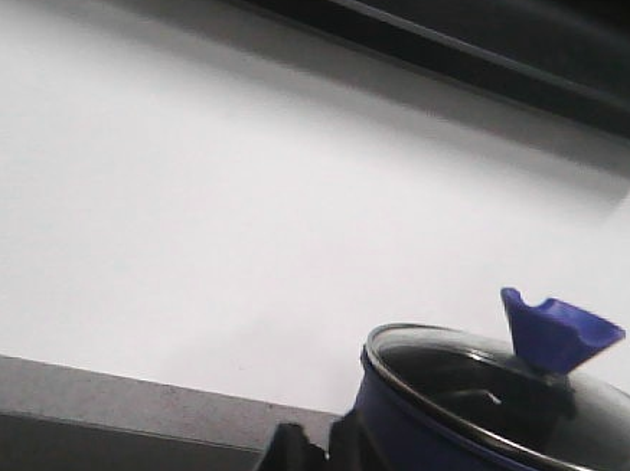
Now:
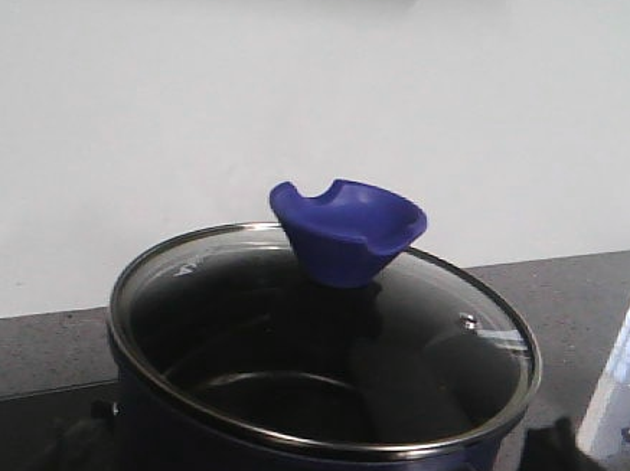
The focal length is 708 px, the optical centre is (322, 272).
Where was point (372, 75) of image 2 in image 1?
[566, 264]
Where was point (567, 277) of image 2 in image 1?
out of view
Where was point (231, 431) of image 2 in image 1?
[458, 431]
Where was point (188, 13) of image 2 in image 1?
[428, 186]
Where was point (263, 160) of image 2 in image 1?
[458, 314]
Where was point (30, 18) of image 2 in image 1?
[317, 168]
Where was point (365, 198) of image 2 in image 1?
[573, 312]
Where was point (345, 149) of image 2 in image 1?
hidden
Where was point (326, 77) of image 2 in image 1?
[526, 256]
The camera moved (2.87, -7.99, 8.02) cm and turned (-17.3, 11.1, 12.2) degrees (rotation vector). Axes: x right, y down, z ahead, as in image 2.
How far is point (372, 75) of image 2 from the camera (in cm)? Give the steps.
Match in image 1: (566, 264)
Lens distortion: small
With the camera's turn undone = (566, 264) rotated by (17.3, -11.1, -12.2) degrees = (400, 10)
Disparity in y = 10 - 75 = -65 px
Pixels from centre = 10 - 272 = -262 px
Depth = (focal length × move down - pixels from centre × move ahead) / disparity = (708 × (-7.99) - (-262) × 8.02) / (-65) = (-5656.92 - (-2101.24)) / (-65) = -3555.68 / (-65) = 54.7 cm
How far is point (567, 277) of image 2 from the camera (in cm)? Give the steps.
Match in image 1: out of view, so can't triangulate
Depth by eye ≈ 71.5 cm
